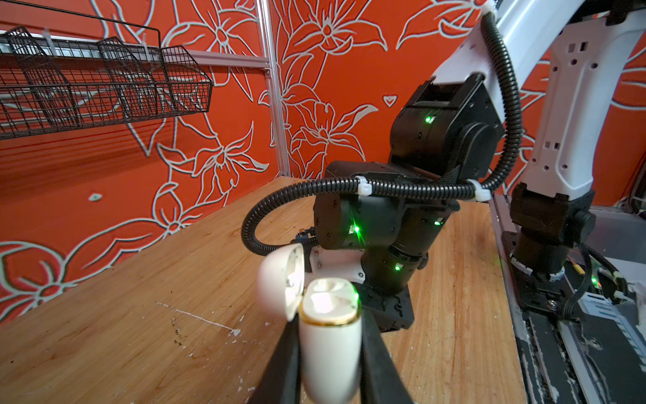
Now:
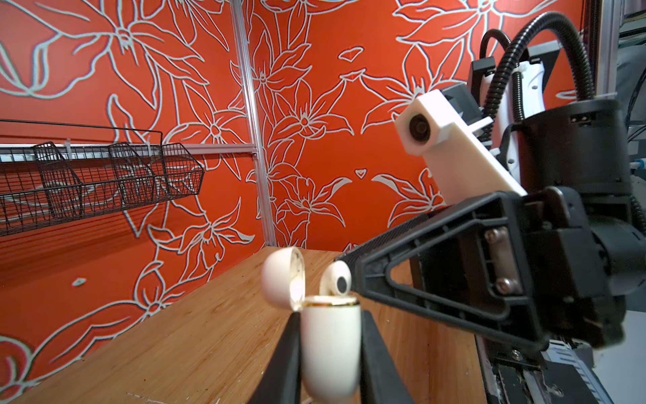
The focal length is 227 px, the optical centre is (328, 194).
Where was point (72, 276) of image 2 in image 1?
[87, 191]
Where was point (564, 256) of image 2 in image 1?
moved
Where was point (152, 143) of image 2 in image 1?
[149, 44]
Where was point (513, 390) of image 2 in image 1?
[544, 337]
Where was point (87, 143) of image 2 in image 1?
[71, 37]
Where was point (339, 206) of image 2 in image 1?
[361, 138]
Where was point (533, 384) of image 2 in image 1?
[567, 334]
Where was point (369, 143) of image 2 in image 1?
[405, 63]
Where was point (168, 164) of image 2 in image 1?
[170, 74]
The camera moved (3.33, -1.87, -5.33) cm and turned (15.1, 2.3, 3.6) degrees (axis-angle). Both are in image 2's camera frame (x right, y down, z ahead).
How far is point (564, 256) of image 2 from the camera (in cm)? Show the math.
In image 1: it moved, so can't triangulate
Estimated depth: about 9.6 cm
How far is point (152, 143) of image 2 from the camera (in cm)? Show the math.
In image 1: (149, 44)
Lens distortion: small, but non-square pixels can throw off triangulation
Estimated depth: about 60.8 cm
